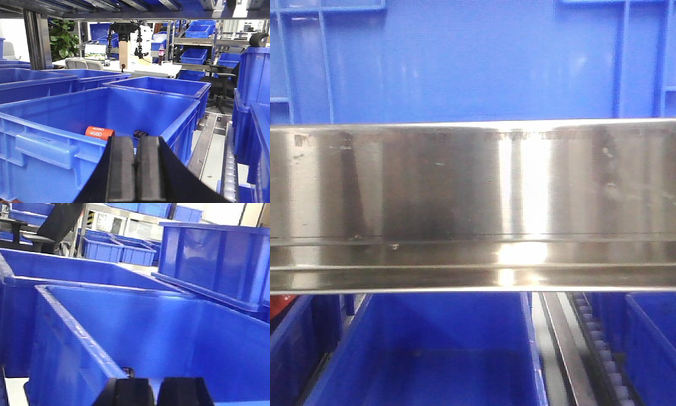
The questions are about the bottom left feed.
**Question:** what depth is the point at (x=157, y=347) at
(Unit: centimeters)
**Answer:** About 66.3 cm from the camera.

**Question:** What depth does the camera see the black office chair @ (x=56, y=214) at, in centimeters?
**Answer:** That's 256.4 cm.

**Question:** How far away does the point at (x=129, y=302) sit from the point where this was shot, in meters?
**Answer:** 0.620 m, roughly.

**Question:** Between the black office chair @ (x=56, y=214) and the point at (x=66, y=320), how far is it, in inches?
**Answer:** Around 91.0 in, point to point.

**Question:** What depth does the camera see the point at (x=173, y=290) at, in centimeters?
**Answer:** Estimated at 76.1 cm.

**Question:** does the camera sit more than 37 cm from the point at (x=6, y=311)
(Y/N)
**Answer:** Y

